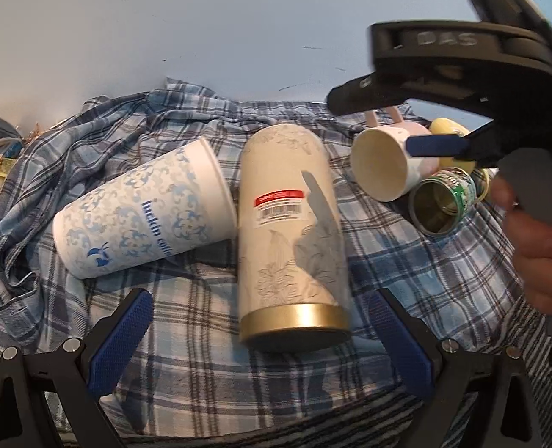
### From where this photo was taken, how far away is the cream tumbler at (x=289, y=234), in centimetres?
14.8

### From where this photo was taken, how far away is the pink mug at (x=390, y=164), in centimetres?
24.5

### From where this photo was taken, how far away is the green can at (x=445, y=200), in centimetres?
25.5

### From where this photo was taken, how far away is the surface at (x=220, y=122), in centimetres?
36.0

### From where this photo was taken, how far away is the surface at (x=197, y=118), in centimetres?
35.3

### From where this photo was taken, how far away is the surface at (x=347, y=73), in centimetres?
43.3

